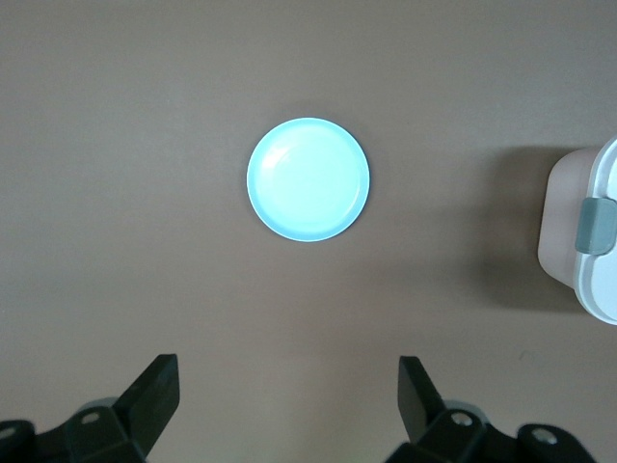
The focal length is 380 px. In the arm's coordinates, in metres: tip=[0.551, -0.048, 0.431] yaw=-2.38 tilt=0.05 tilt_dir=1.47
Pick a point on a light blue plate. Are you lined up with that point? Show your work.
Light blue plate: at (309, 179)
Spot straight below the gripper: (315, 243)
Error right in the image ≈ -0.007 m
Error up in the image ≈ 0.097 m
Image right, in the arm's axes = (cos(yaw), sin(yaw)) = (cos(-2.38), sin(-2.38)) = (-0.724, -0.690)
Image up, in the arm's axes = (-sin(yaw), cos(yaw)) = (0.690, -0.724)
Move = error right × image right + error up × image up = -0.007 × (-0.724, -0.690) + 0.097 × (0.690, -0.724) = (0.072, -0.065) m
Target = tip + move = (0.551, -0.048) + (0.072, -0.065) = (0.623, -0.113) m
Length of the move = √(0.072² + (-0.065)²) = 0.097 m
Lined up (within 0.02 m)? 0.097 ≥ 0.02, so no
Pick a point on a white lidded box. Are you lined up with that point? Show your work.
White lidded box: at (587, 232)
Spot straight below the gripper: (315, 243)
Error right in the image ≈ 0.317 m
Error up in the image ≈ 0.027 m
Image right, in the arm's axes = (cos(yaw), sin(yaw)) = (cos(-2.38), sin(-2.38)) = (-0.724, -0.690)
Image up, in the arm's axes = (-sin(yaw), cos(yaw)) = (0.690, -0.724)
Move = error right × image right + error up × image up = 0.317 × (-0.724, -0.690) + 0.027 × (0.690, -0.724) = (-0.211, -0.238) m
Target = tip + move = (0.551, -0.048) + (-0.211, -0.238) = (0.340, -0.286) m
Length of the move = √((-0.211)² + (-0.238)²) = 0.318 m
Lined up (within 0.02 m)? 0.318 ≥ 0.02, so no
